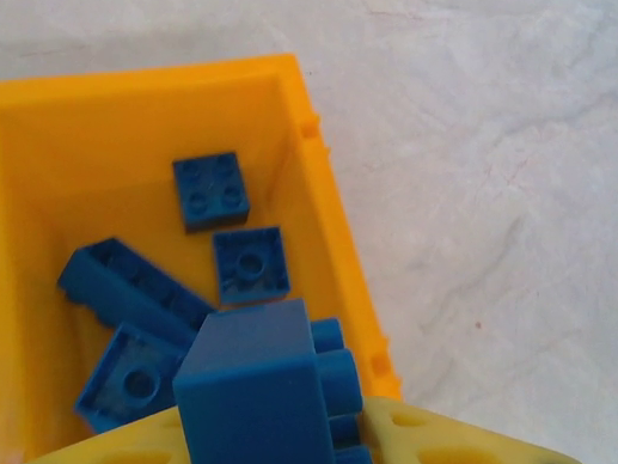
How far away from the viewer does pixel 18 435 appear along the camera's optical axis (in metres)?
0.124

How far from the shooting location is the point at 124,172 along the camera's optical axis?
0.687 feet

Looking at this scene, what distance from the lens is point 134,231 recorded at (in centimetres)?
22.2

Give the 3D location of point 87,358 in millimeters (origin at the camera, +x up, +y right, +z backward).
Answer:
(-54, -95, -196)

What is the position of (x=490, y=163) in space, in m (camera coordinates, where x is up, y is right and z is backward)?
(0.041, 0.109, -0.287)

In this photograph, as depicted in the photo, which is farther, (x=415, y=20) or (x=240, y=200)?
(x=415, y=20)

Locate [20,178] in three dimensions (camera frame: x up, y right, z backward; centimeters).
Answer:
(1.9, -10.3, -16.3)

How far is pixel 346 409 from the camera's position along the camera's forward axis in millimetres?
70

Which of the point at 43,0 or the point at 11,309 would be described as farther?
the point at 43,0

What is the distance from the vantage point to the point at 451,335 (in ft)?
0.811

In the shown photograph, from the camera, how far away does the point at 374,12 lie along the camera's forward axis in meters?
0.303

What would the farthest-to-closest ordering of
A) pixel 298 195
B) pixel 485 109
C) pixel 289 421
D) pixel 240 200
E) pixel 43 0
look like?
pixel 485 109, pixel 43 0, pixel 240 200, pixel 298 195, pixel 289 421

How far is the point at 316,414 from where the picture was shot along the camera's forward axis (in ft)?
0.205

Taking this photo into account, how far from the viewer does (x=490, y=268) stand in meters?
0.264

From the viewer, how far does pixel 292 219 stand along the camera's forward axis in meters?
0.203

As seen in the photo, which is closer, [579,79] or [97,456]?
[97,456]

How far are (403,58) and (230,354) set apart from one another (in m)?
0.271

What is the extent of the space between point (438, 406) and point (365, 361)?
0.102 meters

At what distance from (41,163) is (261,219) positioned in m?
0.102

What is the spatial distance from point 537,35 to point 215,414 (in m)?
0.353

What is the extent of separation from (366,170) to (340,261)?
113mm

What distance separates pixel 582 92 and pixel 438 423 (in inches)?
12.54

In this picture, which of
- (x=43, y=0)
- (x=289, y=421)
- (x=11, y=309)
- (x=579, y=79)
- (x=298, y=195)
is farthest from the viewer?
(x=579, y=79)
